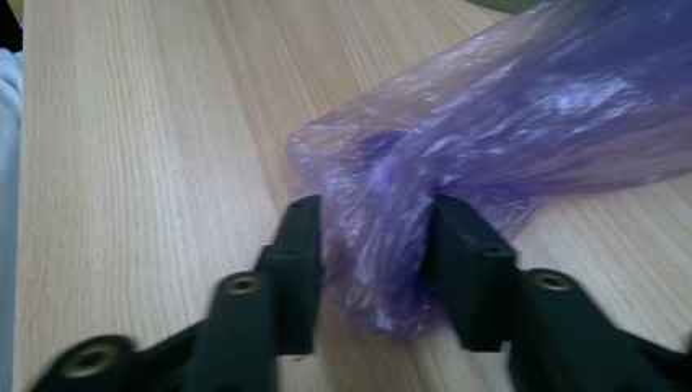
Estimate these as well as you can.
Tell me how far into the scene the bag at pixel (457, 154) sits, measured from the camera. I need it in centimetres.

9.9 centimeters

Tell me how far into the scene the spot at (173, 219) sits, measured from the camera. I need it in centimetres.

11.7 centimeters

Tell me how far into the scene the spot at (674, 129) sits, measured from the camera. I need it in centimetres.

10.9 centimeters

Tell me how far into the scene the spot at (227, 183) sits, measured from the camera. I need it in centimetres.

12.3 centimeters

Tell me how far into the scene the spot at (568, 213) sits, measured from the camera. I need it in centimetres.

9.8 centimeters

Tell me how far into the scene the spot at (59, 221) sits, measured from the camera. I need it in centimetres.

11.8 centimeters

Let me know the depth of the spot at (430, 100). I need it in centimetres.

11.9 centimeters

